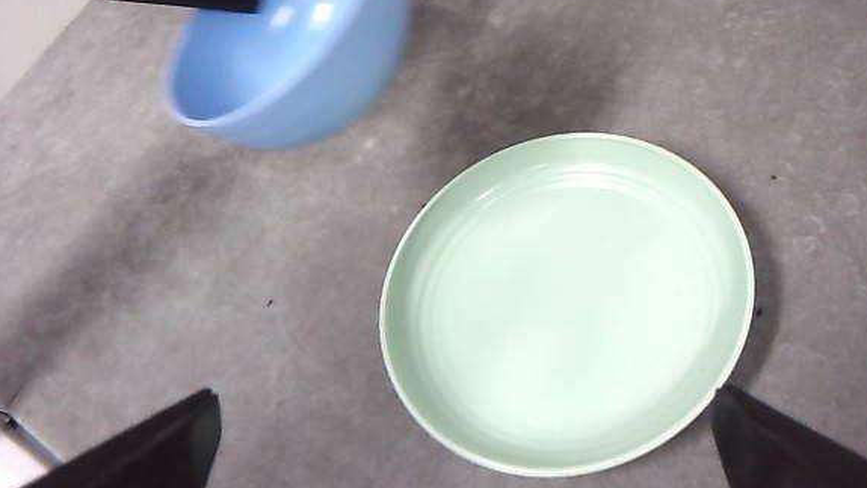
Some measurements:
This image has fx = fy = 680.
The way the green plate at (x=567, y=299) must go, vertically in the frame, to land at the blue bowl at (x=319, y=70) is up.
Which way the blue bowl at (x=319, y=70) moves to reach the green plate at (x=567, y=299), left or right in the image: right.
